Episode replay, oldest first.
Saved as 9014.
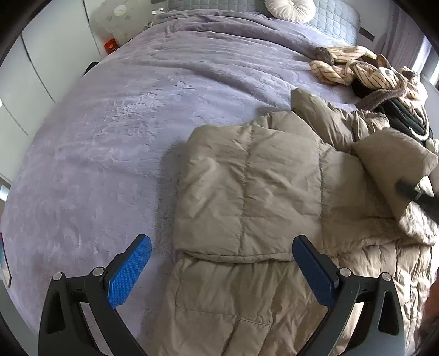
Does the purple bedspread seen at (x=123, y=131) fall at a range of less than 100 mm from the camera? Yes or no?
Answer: no
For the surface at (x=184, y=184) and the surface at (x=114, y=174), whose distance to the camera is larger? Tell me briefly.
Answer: Probably the surface at (x=114, y=174).
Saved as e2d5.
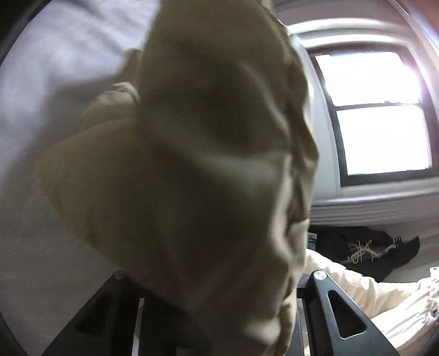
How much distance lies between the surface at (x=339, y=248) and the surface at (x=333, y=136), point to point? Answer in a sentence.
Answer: I get 905 mm.
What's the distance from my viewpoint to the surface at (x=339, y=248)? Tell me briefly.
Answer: 1044 mm or so.
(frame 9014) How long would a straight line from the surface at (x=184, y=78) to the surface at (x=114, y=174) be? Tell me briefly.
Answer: roughly 286 mm
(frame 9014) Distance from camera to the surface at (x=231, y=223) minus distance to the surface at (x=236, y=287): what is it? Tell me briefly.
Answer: Approximately 27 mm.
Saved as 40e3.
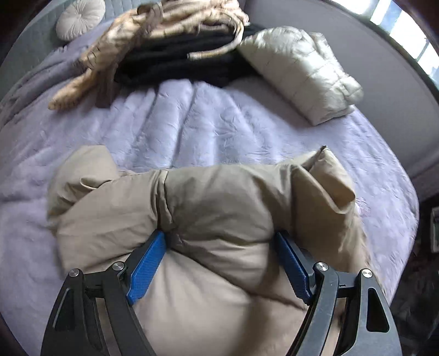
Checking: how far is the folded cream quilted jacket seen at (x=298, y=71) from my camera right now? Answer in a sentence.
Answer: The folded cream quilted jacket seen at (x=298, y=71) sits about 237 mm away.
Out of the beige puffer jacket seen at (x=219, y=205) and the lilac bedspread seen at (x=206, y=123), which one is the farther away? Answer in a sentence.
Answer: That's the lilac bedspread.
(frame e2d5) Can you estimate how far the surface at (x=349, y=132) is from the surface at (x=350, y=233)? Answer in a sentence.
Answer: I'd say 813 mm.
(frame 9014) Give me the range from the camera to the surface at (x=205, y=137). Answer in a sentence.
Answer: The camera is 207 mm from the surface at (x=205, y=137).
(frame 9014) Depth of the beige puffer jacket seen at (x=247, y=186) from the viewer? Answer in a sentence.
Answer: It's 184 mm away.
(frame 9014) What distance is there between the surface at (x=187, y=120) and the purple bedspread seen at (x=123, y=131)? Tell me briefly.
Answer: About 127 mm, straight-line.
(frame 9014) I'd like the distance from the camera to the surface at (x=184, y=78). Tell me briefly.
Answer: Maybe 350 mm.
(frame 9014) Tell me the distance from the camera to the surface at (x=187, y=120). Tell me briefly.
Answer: 279 mm from the camera.
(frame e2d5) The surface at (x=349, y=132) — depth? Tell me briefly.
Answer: Estimated at 1026 mm.
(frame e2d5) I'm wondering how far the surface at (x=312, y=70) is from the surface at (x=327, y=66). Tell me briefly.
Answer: Approximately 188 mm.
